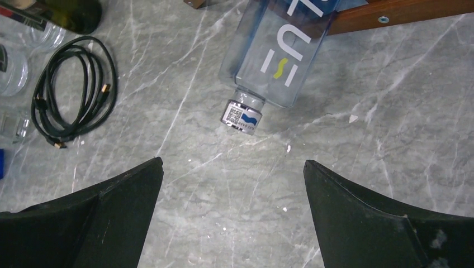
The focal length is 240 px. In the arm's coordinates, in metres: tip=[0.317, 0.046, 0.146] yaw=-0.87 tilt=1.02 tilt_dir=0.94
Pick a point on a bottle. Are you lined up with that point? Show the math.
Bottle: pixel (281, 29)
Going straight down, the gripper lands at: (280, 161)
Gap right in the image: about 0.025 m
Gap up in the image: about 0.102 m
Image right, in the arm's axes = (cos(yaw), sin(yaw)) = (cos(-0.87), sin(-0.87)) = (0.645, -0.764)
Image up, in the arm's axes = (-sin(yaw), cos(yaw)) = (0.764, 0.645)
Move = gap right * image right + gap up * image up = 0.025 * (0.645, -0.764) + 0.102 * (0.764, 0.645) = (0.094, 0.047) m
Goal = tip + move = (0.317, 0.046) + (0.094, 0.047) = (0.411, 0.093) m
Distance to move = sqrt(0.094^2 + 0.047^2) = 0.105 m
Lined up (within 0.02 m)? 0.105 >= 0.02, so no
